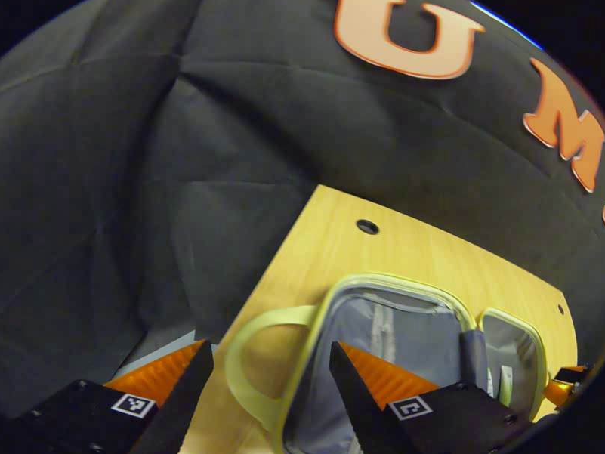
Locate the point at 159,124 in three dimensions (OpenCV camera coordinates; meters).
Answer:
(-0.341, -0.301, 0.473)

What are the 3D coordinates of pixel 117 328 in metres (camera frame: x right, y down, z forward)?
(-0.629, 0.390, 0.576)

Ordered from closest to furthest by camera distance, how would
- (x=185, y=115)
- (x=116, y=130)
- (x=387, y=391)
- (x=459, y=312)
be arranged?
(x=387, y=391), (x=459, y=312), (x=116, y=130), (x=185, y=115)

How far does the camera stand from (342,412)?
161 millimetres

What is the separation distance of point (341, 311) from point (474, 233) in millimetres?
563

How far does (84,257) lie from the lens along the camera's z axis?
40.6cm

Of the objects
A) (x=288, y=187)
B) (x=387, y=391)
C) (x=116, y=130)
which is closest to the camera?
(x=387, y=391)

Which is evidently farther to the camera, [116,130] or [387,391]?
[116,130]

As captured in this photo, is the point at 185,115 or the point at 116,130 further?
the point at 185,115

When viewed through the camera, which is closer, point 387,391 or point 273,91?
point 387,391

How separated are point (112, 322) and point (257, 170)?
28.58 inches

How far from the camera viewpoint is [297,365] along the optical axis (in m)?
0.193

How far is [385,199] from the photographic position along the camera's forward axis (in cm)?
63.3

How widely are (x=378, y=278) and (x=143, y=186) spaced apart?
0.599 metres

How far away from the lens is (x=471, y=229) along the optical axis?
1.900 feet

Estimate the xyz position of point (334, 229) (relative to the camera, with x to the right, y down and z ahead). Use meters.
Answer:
(0.068, 0.005, 0.500)

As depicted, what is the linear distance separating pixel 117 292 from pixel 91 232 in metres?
0.267

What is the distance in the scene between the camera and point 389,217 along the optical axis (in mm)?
597

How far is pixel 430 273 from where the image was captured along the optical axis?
1.473 ft

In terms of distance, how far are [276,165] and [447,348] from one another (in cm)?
60.3

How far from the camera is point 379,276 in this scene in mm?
313

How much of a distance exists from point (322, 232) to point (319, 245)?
4.9cm

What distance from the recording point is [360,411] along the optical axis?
0.225ft
